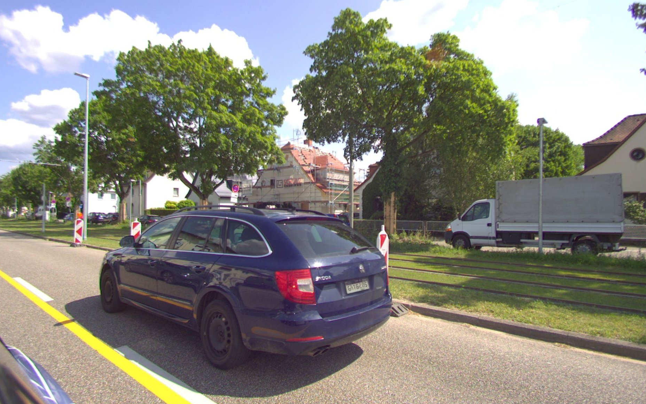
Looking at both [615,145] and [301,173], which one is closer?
[615,145]

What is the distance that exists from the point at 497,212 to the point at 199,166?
19146 millimetres

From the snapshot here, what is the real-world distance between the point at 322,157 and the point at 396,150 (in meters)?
29.5

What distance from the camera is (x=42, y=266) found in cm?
942

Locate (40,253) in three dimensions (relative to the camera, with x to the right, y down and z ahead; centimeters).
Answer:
(-1080, 189, 1303)

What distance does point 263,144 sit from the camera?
90.9 ft

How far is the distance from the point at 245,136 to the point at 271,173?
58.9 feet

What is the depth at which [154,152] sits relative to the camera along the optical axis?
26.6 metres

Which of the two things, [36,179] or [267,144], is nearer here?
[267,144]

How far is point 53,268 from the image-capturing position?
9.17 m

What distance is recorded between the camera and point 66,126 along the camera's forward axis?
114ft

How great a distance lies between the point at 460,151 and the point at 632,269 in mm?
6816

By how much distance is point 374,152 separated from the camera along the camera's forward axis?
2196cm

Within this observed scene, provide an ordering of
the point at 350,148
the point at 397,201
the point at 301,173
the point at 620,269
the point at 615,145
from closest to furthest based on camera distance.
1. the point at 620,269
2. the point at 397,201
3. the point at 350,148
4. the point at 615,145
5. the point at 301,173

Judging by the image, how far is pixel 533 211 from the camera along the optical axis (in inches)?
507

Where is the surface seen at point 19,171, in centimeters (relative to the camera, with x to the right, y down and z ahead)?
(-5828, -576, 6540)

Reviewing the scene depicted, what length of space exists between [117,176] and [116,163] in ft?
15.3

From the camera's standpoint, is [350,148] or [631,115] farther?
[631,115]

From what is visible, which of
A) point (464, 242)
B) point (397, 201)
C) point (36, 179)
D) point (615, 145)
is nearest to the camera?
point (464, 242)

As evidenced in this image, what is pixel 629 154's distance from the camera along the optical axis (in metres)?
21.8

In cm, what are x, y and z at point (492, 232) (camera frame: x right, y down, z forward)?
(661, 115, 1378)

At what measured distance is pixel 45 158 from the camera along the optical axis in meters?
47.2

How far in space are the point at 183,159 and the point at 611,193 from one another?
25043mm
